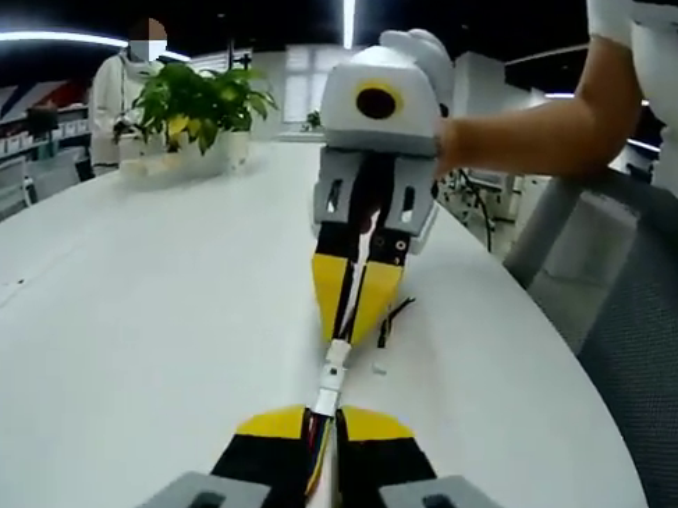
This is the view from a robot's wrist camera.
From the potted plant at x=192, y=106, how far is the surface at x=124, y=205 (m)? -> 0.274 m.
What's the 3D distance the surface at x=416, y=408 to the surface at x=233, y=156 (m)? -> 0.702 m.
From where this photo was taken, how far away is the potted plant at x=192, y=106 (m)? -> 0.558 m.
